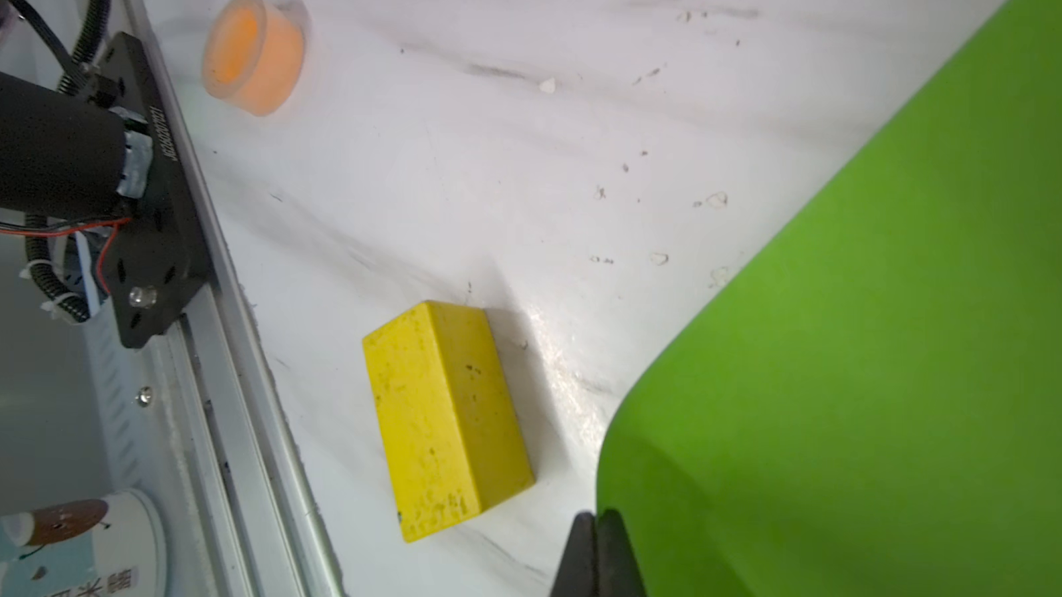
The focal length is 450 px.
Input: How far does the camera sit from the small yellow block, in mm?
Output: 127 mm
Input: What is the longest measurement of the small yellow block, in mm?
Output: 58 mm
